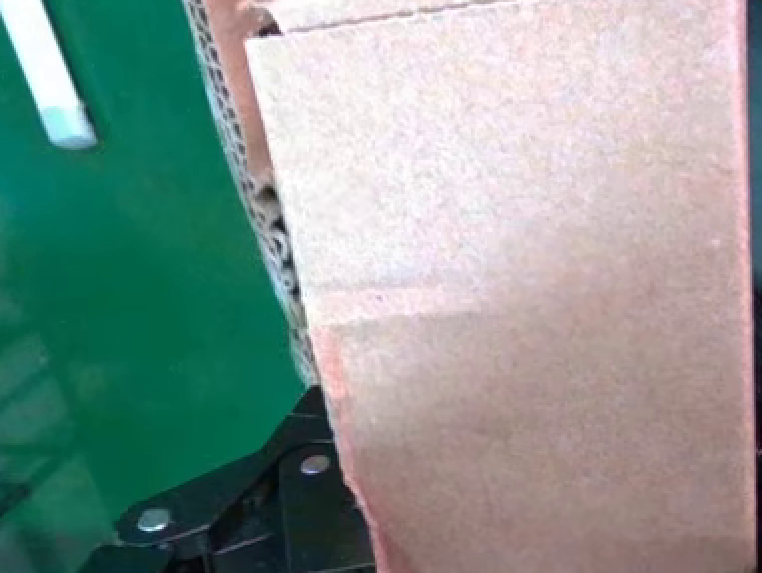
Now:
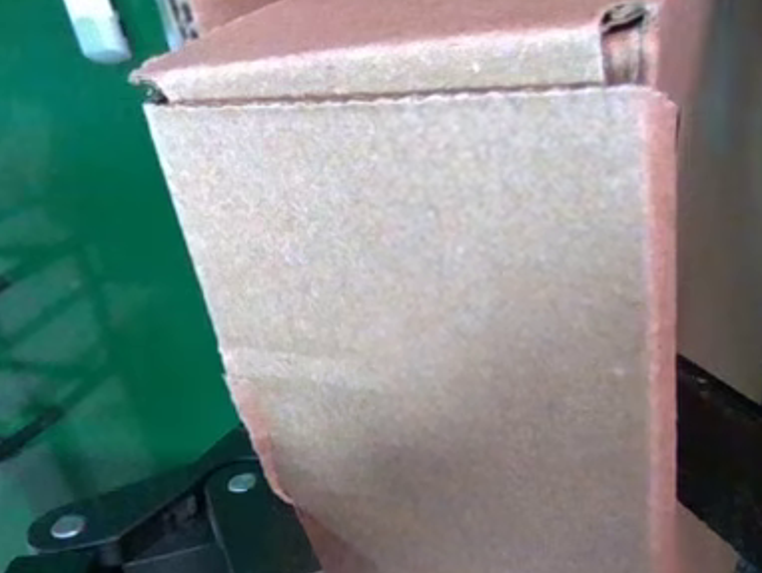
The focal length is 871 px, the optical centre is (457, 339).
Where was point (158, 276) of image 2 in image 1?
[124, 349]
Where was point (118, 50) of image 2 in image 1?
[84, 136]
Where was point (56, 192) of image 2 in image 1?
[23, 273]
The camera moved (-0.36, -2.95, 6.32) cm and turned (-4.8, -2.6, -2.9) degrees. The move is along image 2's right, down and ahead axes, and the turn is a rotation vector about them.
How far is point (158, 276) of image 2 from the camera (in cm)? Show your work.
In image 1: (124, 349)
Lens distortion: small
Without the rotation = (124, 349) rotated by (4.8, 2.6, 2.9) degrees = (169, 261)
Shift in y = 261 − 276 = -15 px
Pixels from centre = 261 − 339 = -78 px
Depth = (focal length × move down − pixels from centre × move ahead) ÷ shift = (871 × (-2.95) − (-78) × 6.32) ÷ (-15) = (-2569.45 − (-492.96)) ÷ (-15) = -2076.49 ÷ (-15) = 138.4 cm
